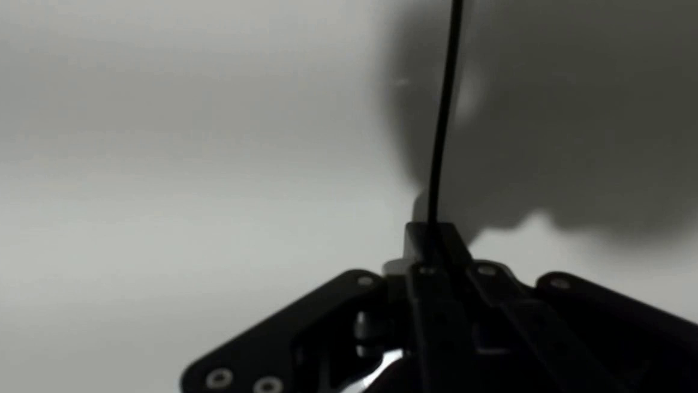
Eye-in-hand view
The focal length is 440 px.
Depth-wise, which is further back, the point at (176, 107) or the point at (462, 168)? Reply in plain English. Answer: The point at (176, 107) is the more distant one.
Please report the distance between the lens and the point at (49, 139). A rough figure will do. Reply in plain English. Answer: It's about 0.23 meters away.
Guess how far the point at (393, 167) is from the lens. A rough figure will do. Reply in plain English. Answer: About 0.18 meters.
depth from camera for the point at (526, 227)
A rough figure will do. Reply in plain English. Answer: 0.17 meters from the camera.
What distance separates the point at (393, 167) from the point at (462, 168)? A rough figure will do. Reply in plain English. Answer: About 0.03 meters.
From the camera, how far is the point at (469, 21)? A rough figure will do. Reply in plain English. Answer: Approximately 0.16 meters.
Not the pixel distance, the real one: how far is the point at (176, 107) from the point at (49, 139)? A rough figure will do. Reply in plain English. Answer: Around 0.08 meters, point to point.
